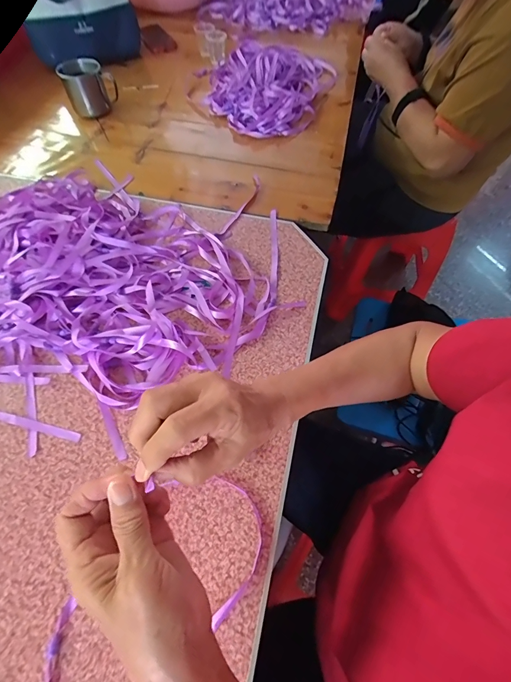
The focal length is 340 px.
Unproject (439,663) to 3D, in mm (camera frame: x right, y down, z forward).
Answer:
(111, 195, 203)

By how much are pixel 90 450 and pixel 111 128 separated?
66.0 cm

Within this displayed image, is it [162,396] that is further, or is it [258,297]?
[258,297]

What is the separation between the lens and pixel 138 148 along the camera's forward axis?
2.219ft

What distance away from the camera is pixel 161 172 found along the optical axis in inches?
25.10

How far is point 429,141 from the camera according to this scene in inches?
26.84

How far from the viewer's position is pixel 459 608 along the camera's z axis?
20.9 cm

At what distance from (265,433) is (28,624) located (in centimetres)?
29.0

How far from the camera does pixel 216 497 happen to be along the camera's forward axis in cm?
36.6

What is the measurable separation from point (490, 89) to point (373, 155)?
0.366 m

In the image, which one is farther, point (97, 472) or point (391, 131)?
point (391, 131)

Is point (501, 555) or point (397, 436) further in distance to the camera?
point (397, 436)

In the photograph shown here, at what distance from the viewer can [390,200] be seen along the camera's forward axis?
84.2cm

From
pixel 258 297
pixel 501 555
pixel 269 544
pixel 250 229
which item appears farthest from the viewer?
pixel 250 229

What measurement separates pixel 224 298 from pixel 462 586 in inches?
15.61

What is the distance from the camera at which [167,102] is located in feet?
2.535

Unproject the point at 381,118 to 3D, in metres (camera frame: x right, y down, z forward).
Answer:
(0.342, -0.603, 0.908)

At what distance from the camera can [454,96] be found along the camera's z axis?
0.644 metres

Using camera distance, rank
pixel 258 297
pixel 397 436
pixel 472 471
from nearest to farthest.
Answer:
pixel 472 471 → pixel 258 297 → pixel 397 436

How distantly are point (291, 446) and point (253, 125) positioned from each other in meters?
0.657

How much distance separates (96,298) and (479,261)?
1.550 metres

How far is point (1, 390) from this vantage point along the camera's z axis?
0.424 m

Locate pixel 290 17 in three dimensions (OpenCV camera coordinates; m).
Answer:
(0.104, -0.975, 1.012)
